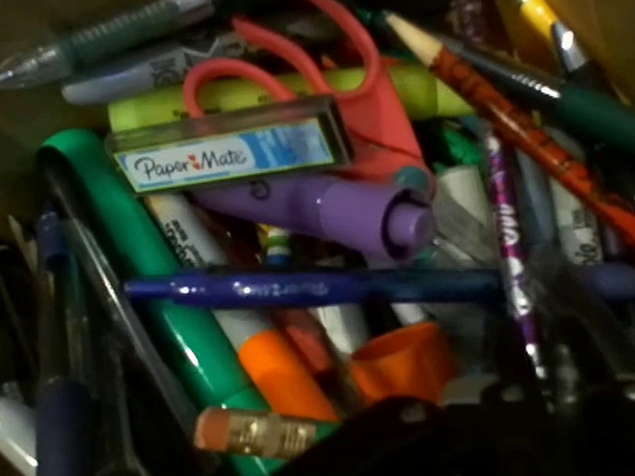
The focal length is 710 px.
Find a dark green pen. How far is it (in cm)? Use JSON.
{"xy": [575, 105], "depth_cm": 18.3}
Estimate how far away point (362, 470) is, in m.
0.104
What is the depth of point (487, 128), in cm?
18.7
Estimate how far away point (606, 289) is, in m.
0.177
